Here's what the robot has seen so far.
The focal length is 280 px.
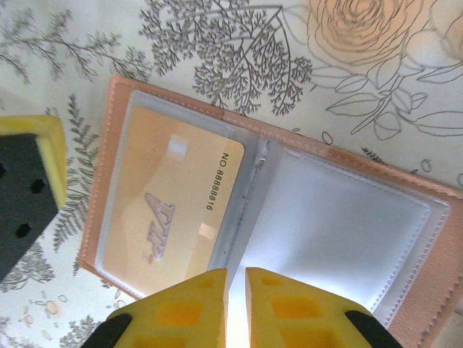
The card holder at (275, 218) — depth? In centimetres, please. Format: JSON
{"estimate_cm": 11.9}
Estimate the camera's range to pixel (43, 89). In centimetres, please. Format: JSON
{"estimate_cm": 15.2}
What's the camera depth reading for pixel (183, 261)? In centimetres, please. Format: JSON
{"estimate_cm": 13.8}
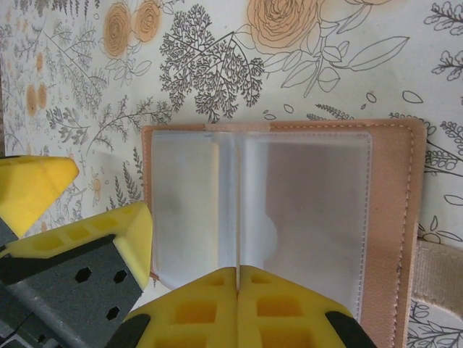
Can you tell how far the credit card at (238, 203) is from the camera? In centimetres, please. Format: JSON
{"estimate_cm": 14.7}
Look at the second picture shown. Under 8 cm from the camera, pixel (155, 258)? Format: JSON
{"estimate": false}
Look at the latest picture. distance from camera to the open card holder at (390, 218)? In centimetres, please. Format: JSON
{"estimate_cm": 10.3}
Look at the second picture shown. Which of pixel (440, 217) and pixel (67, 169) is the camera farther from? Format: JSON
{"estimate": "pixel (67, 169)"}
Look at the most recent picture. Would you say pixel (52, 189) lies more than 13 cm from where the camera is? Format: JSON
{"estimate": true}
